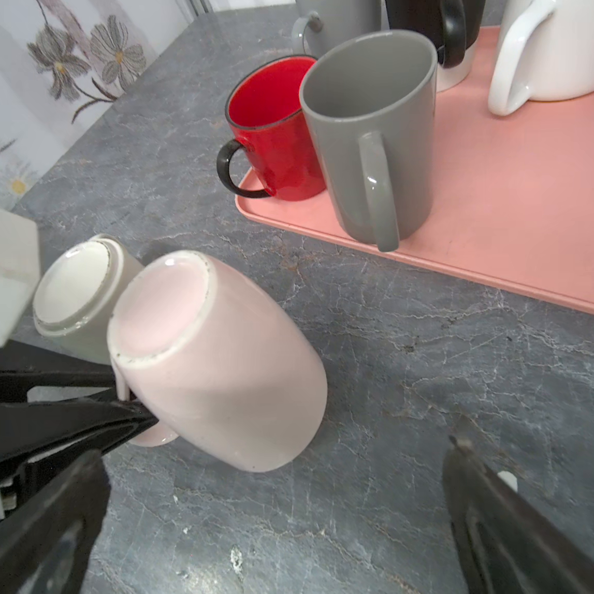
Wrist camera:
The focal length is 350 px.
**What's the lateral misalignment of the mug @ (220, 370) relative to the jaws, in m? Roughly is fine.**
Left: 0.02 metres

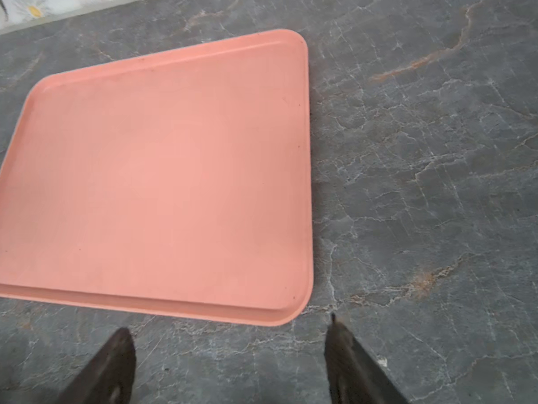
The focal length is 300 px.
**What's the lateral misalignment of the empty pink tray @ (149, 174) relative to the jaws, in m? Roughly is fine.**
Left: 0.08 metres

